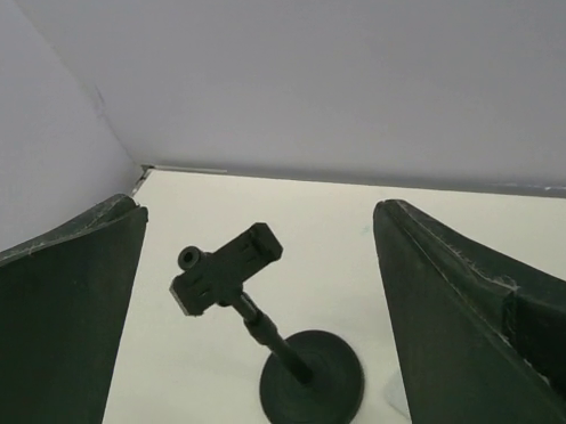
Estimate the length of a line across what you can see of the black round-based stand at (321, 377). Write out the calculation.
True size ≈ 10.8 cm
Opposite edges: (261, 377), (363, 377)
Apparent size = 363 − 261 = 102 px
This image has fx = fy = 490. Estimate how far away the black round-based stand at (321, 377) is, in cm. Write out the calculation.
Distance = focal length × true size / apparent size = 490 × 10.8 / 102 = 51.9 cm
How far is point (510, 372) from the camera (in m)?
0.07
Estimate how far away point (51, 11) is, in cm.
73.9
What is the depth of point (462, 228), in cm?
58.9
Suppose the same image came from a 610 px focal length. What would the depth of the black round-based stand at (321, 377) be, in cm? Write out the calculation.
Distance = focal length × true size / apparent size = 610 × 10.8 / 102 = 64.6 cm
